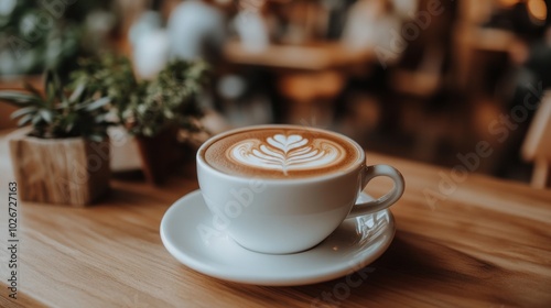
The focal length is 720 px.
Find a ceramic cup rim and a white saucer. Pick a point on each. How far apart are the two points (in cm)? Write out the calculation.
Ceramic cup rim: pixel (282, 179), depth ≈ 44.2 cm
White saucer: pixel (271, 267), depth ≈ 44.6 cm
Gap in the image plane ≈ 5.5 cm
Depth gap = 44.6 − 44.2 = 0.4 cm
Distance = √(gap in the image plane² + depth gap²) = √(5.5² + 0.4²) = 5.5 cm
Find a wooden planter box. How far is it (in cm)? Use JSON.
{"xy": [60, 168], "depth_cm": 54.7}
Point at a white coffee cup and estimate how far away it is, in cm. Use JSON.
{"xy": [285, 185], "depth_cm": 43.6}
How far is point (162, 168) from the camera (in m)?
0.60
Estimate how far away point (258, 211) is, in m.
0.44
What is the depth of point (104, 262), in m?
0.48
